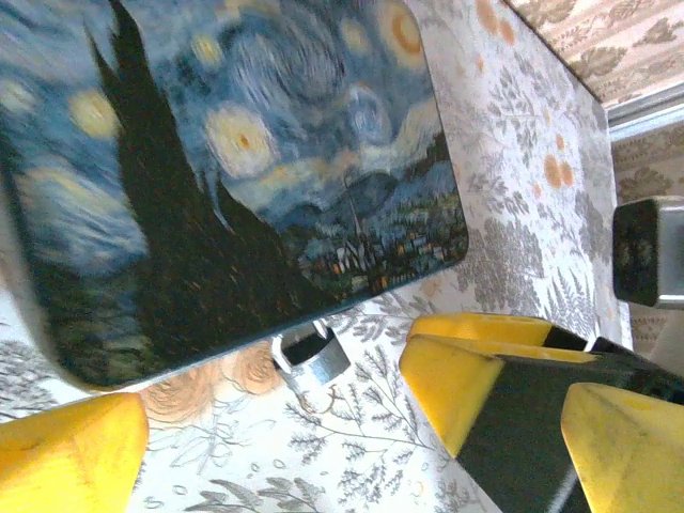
**Give an estimate of the distance between the spot at column 475, row 386 and the spot at column 72, row 438. I need it in centimeters.**
10.6

**what is distance of the spot at column 400, row 324 to the camera
I need it in centimeters.**
27.2

**need distance the spot at column 658, row 90 to the spot at column 145, row 201
I need it in centimeters.**
75.7

**How long would a straight line from the spot at column 400, row 324 to the spot at column 219, row 341 be in centimeters?**
17.3

